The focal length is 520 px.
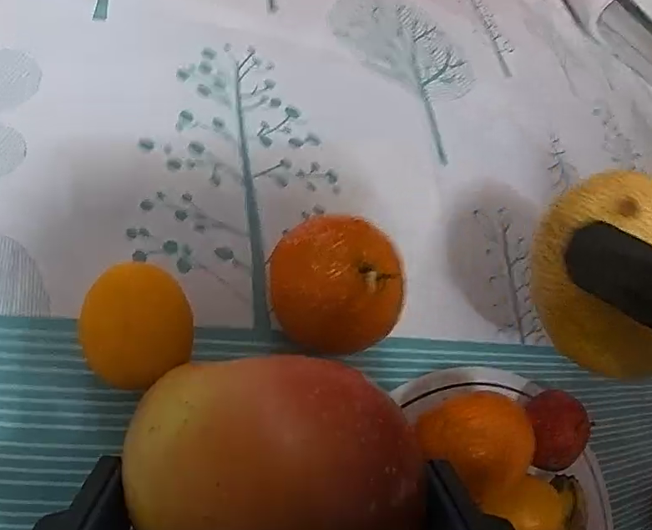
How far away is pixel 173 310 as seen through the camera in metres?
0.130

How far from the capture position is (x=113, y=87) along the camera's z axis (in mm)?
178

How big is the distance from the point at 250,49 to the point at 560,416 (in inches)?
8.05

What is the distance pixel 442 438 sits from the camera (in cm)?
14.9

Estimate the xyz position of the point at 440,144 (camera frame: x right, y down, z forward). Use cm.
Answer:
(5.8, -6.1, 25.0)

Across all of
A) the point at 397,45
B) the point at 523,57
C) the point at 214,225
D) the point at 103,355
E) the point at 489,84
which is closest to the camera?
the point at 103,355

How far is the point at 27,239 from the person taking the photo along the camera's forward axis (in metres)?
0.143

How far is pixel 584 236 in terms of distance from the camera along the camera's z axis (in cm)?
12.4

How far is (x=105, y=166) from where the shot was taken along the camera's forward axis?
0.541 feet

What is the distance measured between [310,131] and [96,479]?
6.48 inches

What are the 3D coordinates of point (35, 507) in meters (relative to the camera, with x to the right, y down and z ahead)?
(-0.081, 0.067, 0.116)

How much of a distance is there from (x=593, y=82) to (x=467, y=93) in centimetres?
21.2

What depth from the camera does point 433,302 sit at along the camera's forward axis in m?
0.209

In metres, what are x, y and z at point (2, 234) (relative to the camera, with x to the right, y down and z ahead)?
(-0.101, -0.013, 0.140)

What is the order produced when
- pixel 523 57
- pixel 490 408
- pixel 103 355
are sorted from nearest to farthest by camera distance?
pixel 103 355, pixel 490 408, pixel 523 57

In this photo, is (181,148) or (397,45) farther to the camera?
(397,45)

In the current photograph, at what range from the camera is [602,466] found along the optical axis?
230 mm

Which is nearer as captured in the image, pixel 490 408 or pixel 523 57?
pixel 490 408

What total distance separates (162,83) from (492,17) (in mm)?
276

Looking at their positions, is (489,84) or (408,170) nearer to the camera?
(408,170)

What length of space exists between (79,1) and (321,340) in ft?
0.587

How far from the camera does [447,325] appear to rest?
208 mm

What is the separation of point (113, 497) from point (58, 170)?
11.7 cm
